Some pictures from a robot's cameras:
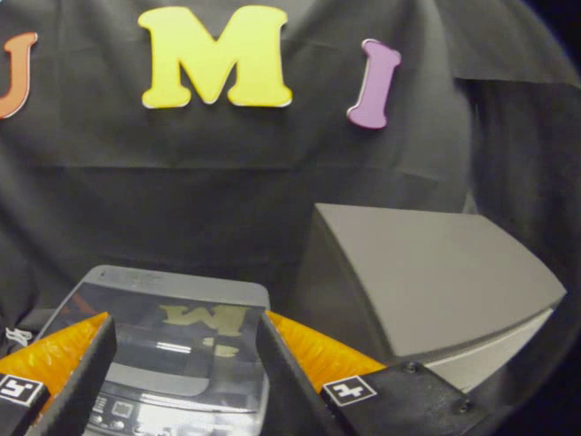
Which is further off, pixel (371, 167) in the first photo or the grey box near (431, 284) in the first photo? pixel (371, 167) in the first photo
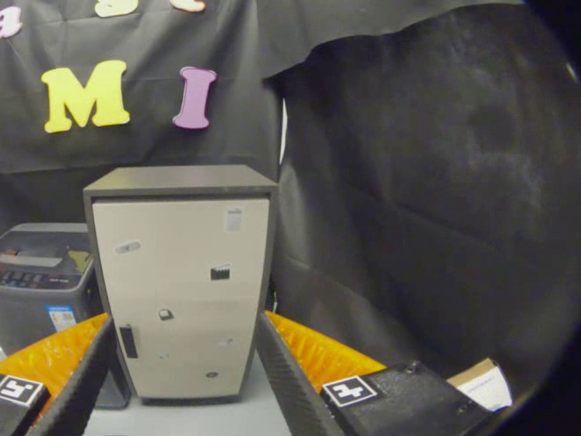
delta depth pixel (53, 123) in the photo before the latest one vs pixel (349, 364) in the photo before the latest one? approx. 16.3 inches
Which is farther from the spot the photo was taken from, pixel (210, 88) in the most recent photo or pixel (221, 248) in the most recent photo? pixel (210, 88) in the most recent photo
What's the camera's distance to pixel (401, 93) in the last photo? approx. 21.7 inches
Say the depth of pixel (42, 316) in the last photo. approx. 18.1 inches
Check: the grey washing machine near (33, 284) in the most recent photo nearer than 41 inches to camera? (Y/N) Y
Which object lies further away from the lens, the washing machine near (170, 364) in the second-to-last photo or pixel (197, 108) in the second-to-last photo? pixel (197, 108) in the second-to-last photo
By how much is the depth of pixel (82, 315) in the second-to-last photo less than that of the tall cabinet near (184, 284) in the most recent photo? 6.7 inches
